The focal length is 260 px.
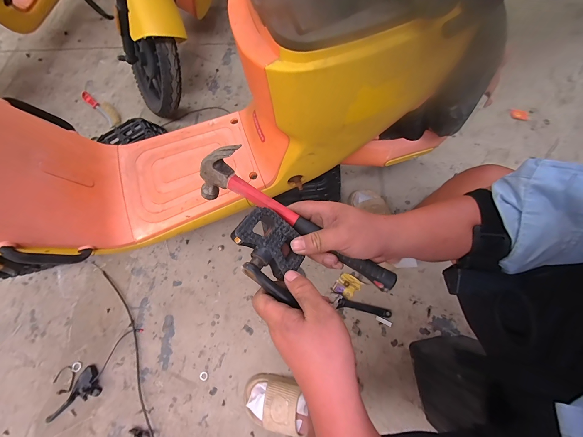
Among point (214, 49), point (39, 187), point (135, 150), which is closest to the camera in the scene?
point (39, 187)

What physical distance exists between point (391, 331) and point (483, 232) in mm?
610

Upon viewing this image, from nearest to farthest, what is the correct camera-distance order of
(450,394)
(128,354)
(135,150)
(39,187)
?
(39,187)
(450,394)
(135,150)
(128,354)

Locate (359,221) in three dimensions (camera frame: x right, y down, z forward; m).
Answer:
(0.076, 0.003, 0.292)

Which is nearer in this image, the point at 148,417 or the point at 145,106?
the point at 148,417

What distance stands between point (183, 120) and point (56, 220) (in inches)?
29.35

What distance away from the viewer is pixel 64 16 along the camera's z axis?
4.540 ft

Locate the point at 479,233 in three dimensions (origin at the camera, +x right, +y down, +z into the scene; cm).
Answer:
(21.0, 1.6, 29.2)

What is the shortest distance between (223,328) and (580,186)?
0.82 metres

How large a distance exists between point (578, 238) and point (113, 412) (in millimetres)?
1049

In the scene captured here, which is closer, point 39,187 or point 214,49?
point 39,187

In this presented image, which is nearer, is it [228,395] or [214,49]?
[228,395]

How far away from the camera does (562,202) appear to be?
26.0 centimetres

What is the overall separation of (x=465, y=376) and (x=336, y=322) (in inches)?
18.09

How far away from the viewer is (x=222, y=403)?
72.6cm

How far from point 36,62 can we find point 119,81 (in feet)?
1.50

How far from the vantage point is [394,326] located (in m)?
0.80

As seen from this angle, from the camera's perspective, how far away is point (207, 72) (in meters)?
1.23

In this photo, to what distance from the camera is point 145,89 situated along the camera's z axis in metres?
1.11

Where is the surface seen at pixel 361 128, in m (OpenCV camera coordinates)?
(0.138, -0.179, 0.517)

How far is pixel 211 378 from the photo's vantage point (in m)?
0.75

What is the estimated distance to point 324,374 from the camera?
0.23 m

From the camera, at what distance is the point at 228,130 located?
2.273ft
